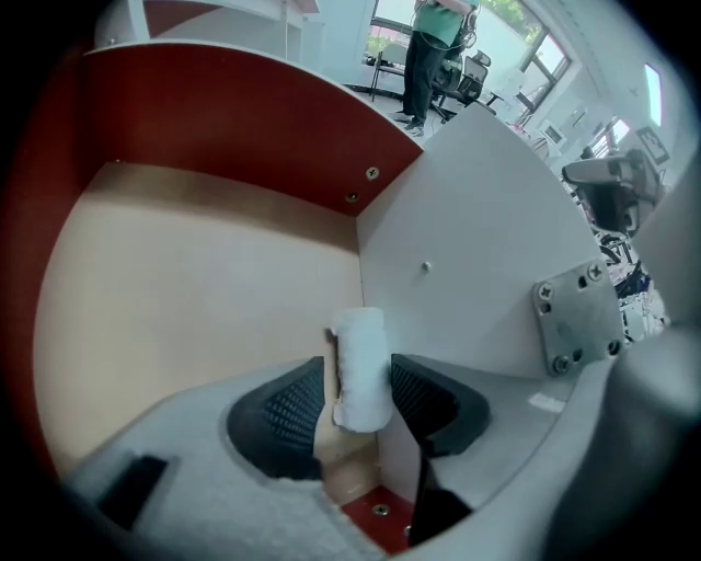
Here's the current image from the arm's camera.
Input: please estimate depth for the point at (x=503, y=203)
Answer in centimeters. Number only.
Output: 6.6
